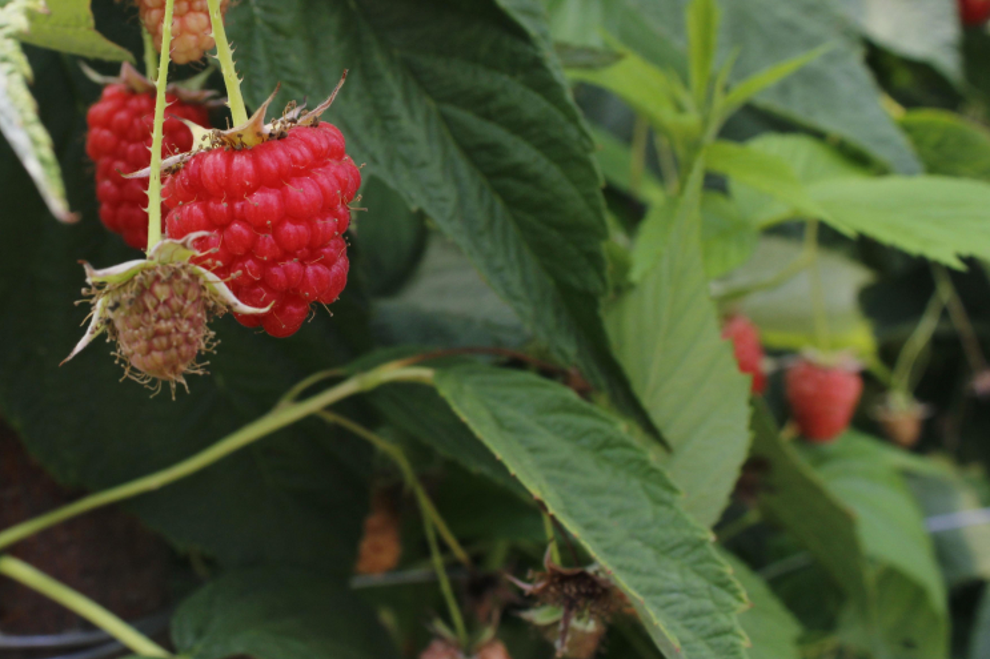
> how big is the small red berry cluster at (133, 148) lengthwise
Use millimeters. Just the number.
19
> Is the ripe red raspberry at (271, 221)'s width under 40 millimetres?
yes
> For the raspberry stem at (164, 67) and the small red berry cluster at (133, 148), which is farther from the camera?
small red berry cluster
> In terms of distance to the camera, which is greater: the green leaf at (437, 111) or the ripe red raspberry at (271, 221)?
green leaf
